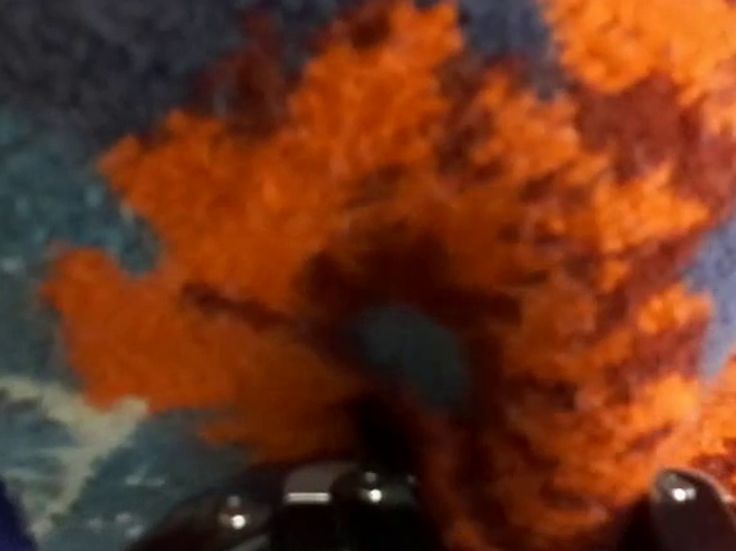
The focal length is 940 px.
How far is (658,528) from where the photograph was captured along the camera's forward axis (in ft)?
0.389

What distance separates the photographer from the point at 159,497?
0.140 metres

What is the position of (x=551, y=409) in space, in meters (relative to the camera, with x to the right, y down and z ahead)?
(0.021, 0.016, 0.109)

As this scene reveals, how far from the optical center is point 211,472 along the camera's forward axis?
13.7 centimetres

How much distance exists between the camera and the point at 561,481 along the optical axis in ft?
0.383

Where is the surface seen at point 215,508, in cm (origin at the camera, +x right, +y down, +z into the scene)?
(-1.9, 2.9, 11.6)

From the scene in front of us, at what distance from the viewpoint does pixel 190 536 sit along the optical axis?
111 mm

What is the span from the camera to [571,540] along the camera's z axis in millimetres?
124

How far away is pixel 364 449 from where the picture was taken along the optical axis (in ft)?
0.441

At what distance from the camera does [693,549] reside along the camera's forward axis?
107 millimetres

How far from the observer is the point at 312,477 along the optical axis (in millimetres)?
128

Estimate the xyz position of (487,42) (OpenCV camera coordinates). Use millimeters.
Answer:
(10, -21, 87)
